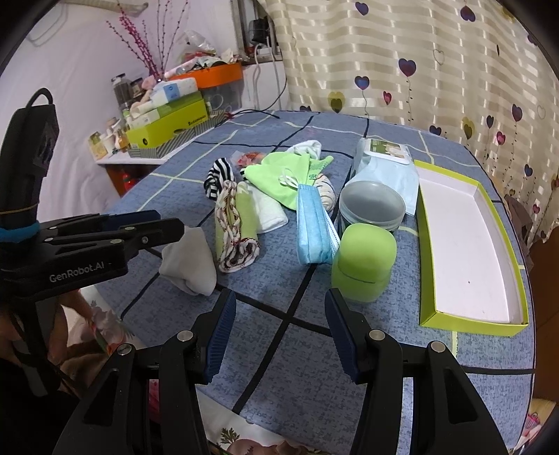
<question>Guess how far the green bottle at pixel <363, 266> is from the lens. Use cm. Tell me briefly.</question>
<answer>15.0 cm or so.</answer>
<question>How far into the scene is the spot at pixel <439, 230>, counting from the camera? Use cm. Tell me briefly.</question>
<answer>About 23.5 cm.</answer>
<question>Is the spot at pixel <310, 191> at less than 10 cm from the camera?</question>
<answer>no</answer>
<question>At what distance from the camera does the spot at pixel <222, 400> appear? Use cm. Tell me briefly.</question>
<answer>I'd estimate 13.5 cm.</answer>
